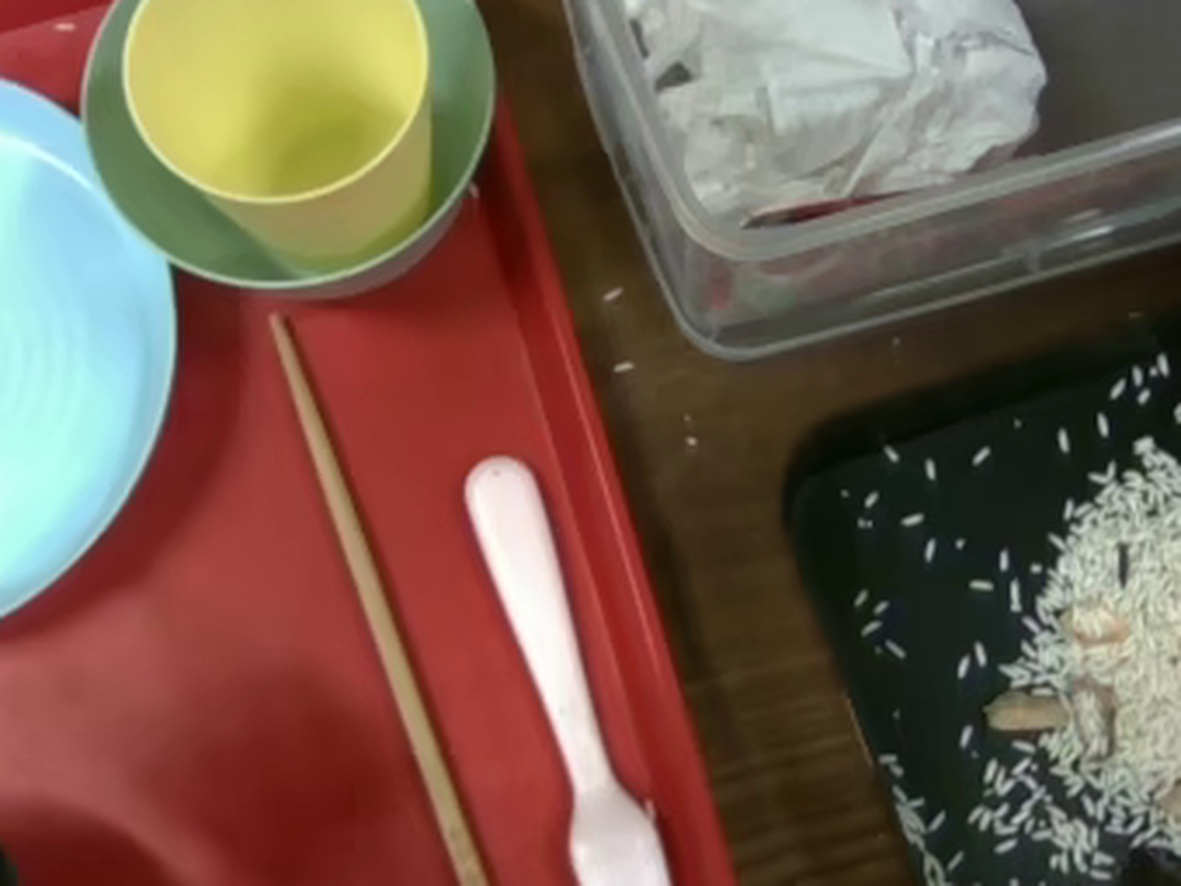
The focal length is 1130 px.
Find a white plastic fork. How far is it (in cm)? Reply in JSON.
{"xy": [616, 842], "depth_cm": 32.0}
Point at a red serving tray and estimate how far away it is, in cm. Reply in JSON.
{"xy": [161, 738], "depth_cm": 34.0}
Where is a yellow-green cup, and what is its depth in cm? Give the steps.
Position in the image: (276, 43)
Edge pixels: (130, 97), (425, 97)
Size in the image = 425 - 130 = 295 px
Physical size: about 7.4 cm
Distance = focal length * physical size / size in the image = 1130 * 7.4 / 295 = 28.3 cm
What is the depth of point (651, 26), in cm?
34.9
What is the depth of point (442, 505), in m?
0.348
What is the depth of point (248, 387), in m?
0.356
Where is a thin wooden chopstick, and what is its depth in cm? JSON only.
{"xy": [422, 738], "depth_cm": 33.4}
